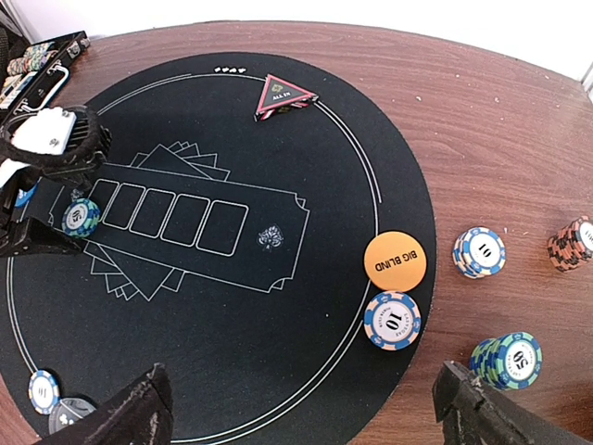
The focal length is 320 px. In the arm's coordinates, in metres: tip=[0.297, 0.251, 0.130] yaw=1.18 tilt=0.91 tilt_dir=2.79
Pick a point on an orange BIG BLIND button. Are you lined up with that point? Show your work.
Orange BIG BLIND button: pixel (394, 255)
Spot straight below the gripper: (315, 382)
Error right in the image ≈ 0.062 m
Error up in the image ≈ 0.089 m
Image right, in the arm's axes = (cos(yaw), sin(yaw)) = (cos(1.18), sin(1.18)) = (0.381, 0.925)
Image up, in the arm's axes = (-sin(yaw), cos(yaw)) = (-0.925, 0.381)
Move = error right × image right + error up × image up = 0.062 × (0.381, 0.925) + 0.089 × (-0.925, 0.381) = (-0.059, 0.091) m
Target = tip + move = (0.297, 0.251) + (-0.059, 0.091) = (0.238, 0.342) m
Distance to move = √((-0.059)² + 0.091²) = 0.108 m
Lined up (within 0.02 m)? 0.108 ≥ 0.02, so no
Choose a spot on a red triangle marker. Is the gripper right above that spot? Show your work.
Red triangle marker: pixel (283, 96)
Spot straight below the gripper: (315, 382)
Error right in the image ≈ -0.023 m
Error up in the image ≈ 0.261 m
Image right, in the arm's axes = (cos(yaw), sin(yaw)) = (cos(1.18), sin(1.18)) = (0.381, 0.925)
Image up, in the arm's axes = (-sin(yaw), cos(yaw)) = (-0.925, 0.381)
Move = error right × image right + error up × image up = -0.023 × (0.381, 0.925) + 0.261 × (-0.925, 0.381) = (-0.250, 0.078) m
Target = tip + move = (0.297, 0.251) + (-0.250, 0.078) = (0.047, 0.329) m
Distance to move = √((-0.250)² + 0.078²) = 0.262 m
Lined up (within 0.02 m)? 0.262 ≥ 0.02, so no
